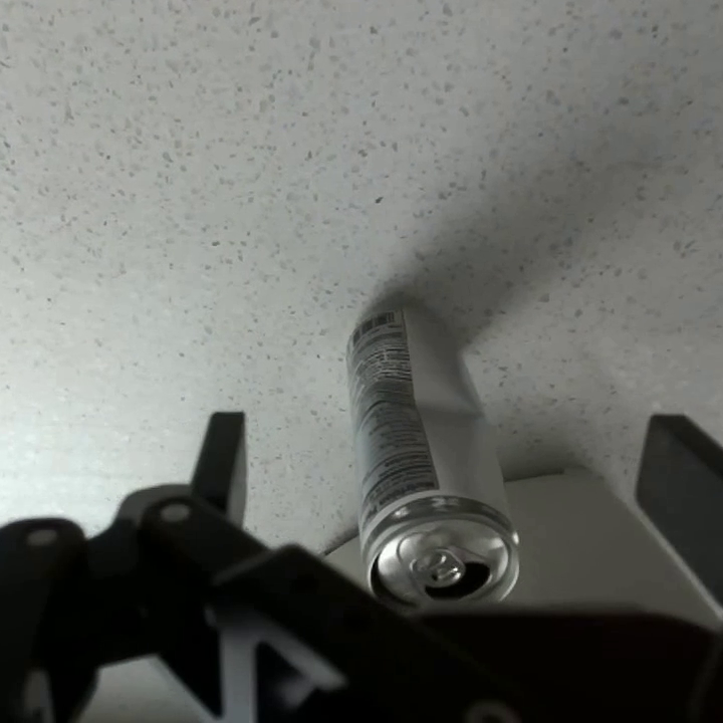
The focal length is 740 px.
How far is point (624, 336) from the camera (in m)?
0.387
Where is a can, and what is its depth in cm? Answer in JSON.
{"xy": [438, 535], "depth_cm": 25.9}
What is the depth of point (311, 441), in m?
0.425
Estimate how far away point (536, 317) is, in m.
0.381
